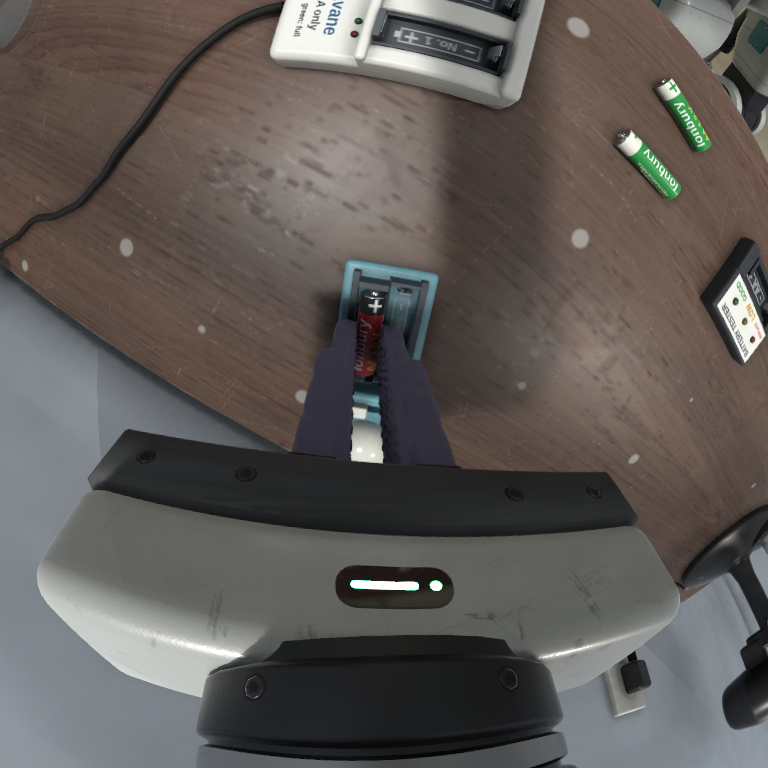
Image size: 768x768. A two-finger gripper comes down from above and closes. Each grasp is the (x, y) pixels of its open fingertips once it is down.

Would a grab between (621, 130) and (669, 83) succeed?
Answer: No

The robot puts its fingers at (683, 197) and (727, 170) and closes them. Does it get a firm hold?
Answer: No

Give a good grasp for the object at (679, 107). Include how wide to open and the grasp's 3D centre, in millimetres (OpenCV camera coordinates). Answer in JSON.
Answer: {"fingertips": [[655, 133], [701, 105]], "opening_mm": 53, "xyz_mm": [180, -162, 127]}

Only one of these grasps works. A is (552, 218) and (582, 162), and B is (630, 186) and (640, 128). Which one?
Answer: B

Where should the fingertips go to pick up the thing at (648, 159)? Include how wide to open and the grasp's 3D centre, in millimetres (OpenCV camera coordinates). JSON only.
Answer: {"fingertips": [[629, 185], [656, 145]], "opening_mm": 36, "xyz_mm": [152, -128, 148]}

